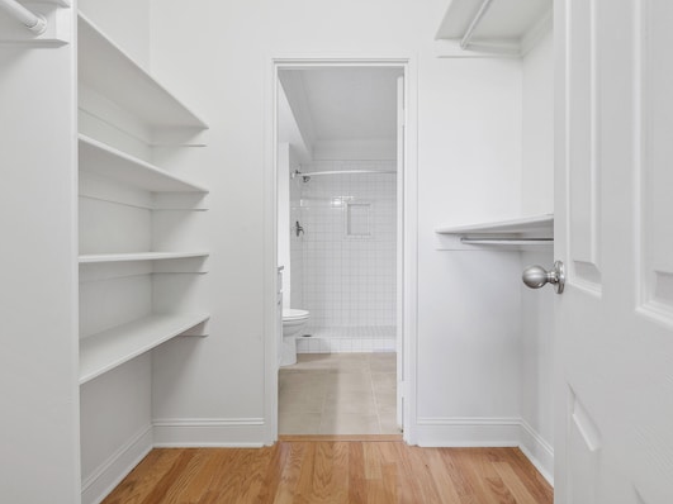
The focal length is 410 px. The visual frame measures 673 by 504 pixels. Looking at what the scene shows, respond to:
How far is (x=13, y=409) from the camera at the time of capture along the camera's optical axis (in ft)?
3.73

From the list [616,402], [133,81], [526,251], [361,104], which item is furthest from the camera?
[361,104]

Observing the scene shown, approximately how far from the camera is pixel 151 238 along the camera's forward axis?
2.15 meters

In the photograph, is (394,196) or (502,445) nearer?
(502,445)

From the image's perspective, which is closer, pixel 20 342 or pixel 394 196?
pixel 20 342

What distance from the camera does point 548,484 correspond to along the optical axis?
1.69m

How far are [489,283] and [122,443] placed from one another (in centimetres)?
189

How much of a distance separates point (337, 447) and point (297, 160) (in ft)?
10.6

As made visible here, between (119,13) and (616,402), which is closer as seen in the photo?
(616,402)

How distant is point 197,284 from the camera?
84.2 inches

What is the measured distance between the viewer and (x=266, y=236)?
2.13 m

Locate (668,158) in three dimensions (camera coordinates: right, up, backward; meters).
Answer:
(0.30, 0.09, -0.35)

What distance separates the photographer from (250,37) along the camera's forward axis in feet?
6.91

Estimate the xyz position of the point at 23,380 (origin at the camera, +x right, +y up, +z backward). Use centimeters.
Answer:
(-83, -34, -114)

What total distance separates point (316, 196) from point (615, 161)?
4303 mm

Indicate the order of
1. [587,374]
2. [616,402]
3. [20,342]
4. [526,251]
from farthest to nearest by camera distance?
[526,251] > [20,342] > [587,374] > [616,402]

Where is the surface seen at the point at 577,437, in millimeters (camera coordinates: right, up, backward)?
(362, -279, -592)

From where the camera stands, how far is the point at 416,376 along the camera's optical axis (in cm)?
209

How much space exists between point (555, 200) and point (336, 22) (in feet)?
5.95

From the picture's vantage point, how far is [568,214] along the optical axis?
2.06 feet

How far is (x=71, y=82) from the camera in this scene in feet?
3.76

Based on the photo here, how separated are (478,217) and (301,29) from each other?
4.37ft

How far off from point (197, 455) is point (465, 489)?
127cm
